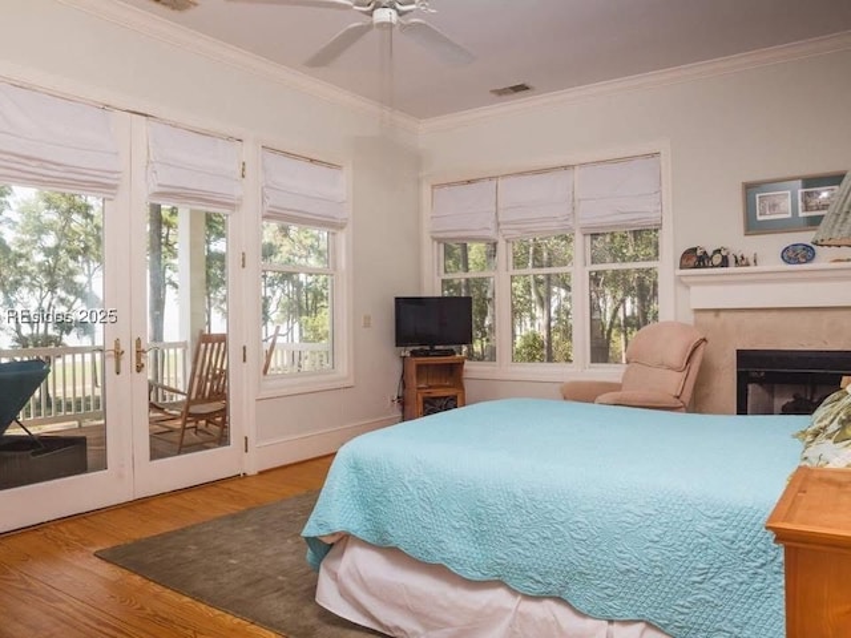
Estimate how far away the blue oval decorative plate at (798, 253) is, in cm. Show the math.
Opposite edges: (780, 253), (816, 253)
Real size ≈ 24.3 cm
Apparent size = 816 − 780 = 36 px
Focal length ≈ 630 px
Depth = focal length × real size / apparent size = 630 × 24.3 / 36 = 425.2 cm
